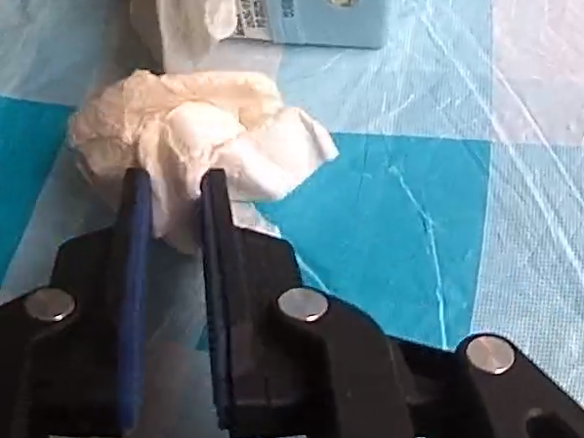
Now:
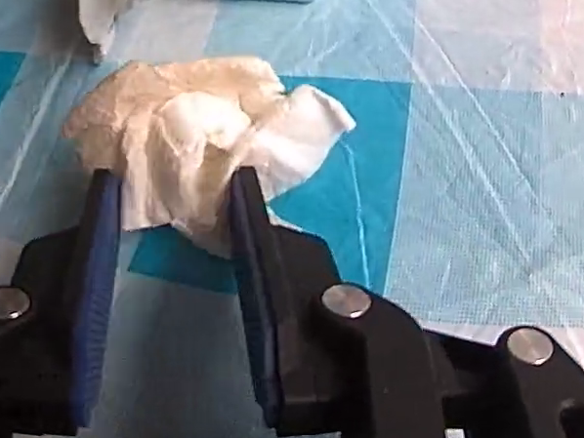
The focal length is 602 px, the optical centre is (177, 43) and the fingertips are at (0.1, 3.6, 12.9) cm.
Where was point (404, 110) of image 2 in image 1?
[485, 173]
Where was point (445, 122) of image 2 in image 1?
[527, 184]
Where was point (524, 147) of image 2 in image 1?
out of view
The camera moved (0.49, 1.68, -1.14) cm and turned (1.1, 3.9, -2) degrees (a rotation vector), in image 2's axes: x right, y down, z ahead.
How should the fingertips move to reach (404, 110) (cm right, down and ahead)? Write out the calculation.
In image 1: (485, 173)
Lens distortion: too large to triangulate
Depth by eye ≈ 13.0 cm
Right of the camera ≈ 5.2 cm
Down from the camera ≈ 1.5 cm
From the fingertips = (right, down, depth) − fingertips = (5.2, 1.5, 13.0) − (0.1, 3.6, 12.9) = (5.1, -2.1, 0.1) cm
Between the fingers? no
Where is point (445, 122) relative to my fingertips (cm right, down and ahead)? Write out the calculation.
In image 1: (527, 184)
Lens distortion: too large to triangulate
Depth by eye ≈ 12.4 cm
Right of the camera ≈ 6.0 cm
Down from the camera ≈ 1.8 cm
From the fingertips = (right, down, depth) − fingertips = (6.0, 1.8, 12.4) − (0.1, 3.6, 12.9) = (5.9, -1.8, -0.5) cm
Between the fingers? no
